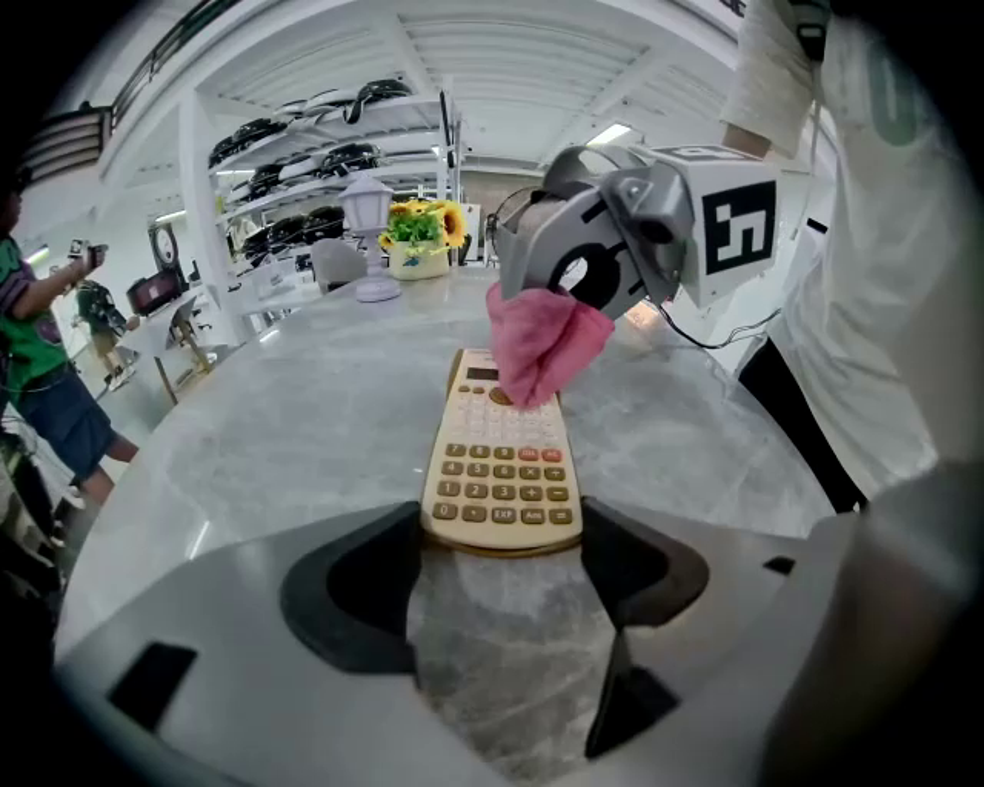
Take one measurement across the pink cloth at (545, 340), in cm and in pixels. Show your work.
Actual size ≈ 6.4 cm
Edges: (539, 404), (551, 292)
Size in the image = √((551 − 539)² + (404 − 292)²) = 113 px
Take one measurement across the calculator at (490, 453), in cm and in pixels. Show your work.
Actual size ≈ 7.2 cm
Edges: (435, 442), (573, 470)
Size in the image = √((573 − 435)² + (470 − 442)²) = 141 px
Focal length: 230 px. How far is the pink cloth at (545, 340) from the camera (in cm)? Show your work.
Distance = focal length × actual size ÷ size in the image = 230 × 6.4 ÷ 113 = 13.0 cm
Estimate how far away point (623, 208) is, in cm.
9.3
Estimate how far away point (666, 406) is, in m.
0.183
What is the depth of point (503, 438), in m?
0.122
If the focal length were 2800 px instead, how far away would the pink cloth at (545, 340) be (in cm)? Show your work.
Distance = focal length × actual size ÷ size in the image = 2800 × 6.4 ÷ 113 = 158.6 cm
